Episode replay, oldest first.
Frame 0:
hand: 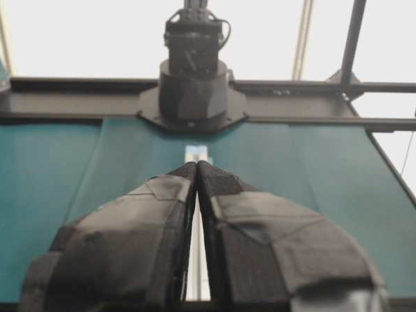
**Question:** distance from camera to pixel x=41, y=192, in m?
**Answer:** about 0.611 meters

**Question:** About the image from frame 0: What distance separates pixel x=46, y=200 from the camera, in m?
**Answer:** about 0.596 meters

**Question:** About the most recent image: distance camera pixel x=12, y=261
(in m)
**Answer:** about 0.495 meters

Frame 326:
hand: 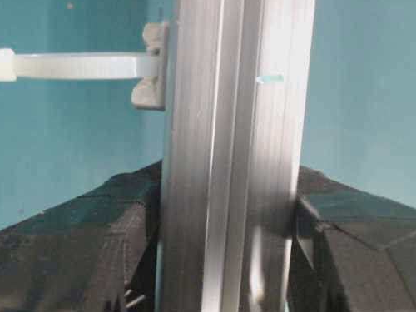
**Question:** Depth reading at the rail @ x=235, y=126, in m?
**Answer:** about 0.114 meters

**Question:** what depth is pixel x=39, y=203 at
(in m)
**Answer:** about 0.316 meters

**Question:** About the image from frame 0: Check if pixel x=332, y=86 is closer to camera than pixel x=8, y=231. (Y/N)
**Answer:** N

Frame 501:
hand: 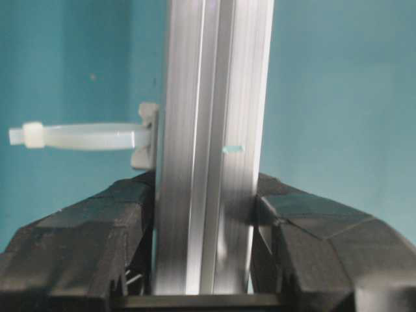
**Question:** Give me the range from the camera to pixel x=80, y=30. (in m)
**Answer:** about 0.322 meters

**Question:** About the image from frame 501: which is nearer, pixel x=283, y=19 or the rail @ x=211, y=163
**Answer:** the rail @ x=211, y=163

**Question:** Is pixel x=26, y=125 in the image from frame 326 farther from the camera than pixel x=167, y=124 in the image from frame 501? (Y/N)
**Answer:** Y

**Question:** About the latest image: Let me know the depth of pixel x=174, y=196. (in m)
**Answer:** about 0.117 meters

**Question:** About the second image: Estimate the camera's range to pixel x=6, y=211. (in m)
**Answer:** about 0.316 meters

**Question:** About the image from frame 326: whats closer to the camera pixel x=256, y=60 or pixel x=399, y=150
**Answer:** pixel x=256, y=60

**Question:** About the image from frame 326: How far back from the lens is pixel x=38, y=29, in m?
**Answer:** about 0.304 meters

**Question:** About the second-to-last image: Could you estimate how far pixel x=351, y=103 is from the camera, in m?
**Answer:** about 0.314 meters

